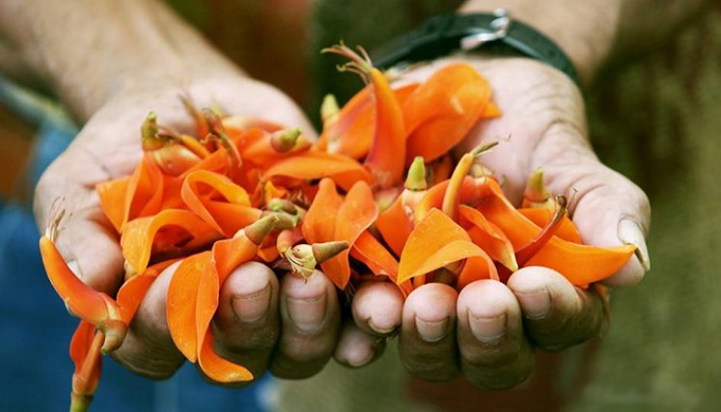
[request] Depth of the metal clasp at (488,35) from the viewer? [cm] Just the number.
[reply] 54
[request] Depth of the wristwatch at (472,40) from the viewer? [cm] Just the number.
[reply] 54
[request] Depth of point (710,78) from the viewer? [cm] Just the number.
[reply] 62
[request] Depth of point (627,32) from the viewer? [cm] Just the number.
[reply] 59
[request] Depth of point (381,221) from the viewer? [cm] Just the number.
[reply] 44
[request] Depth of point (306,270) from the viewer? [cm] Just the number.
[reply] 41
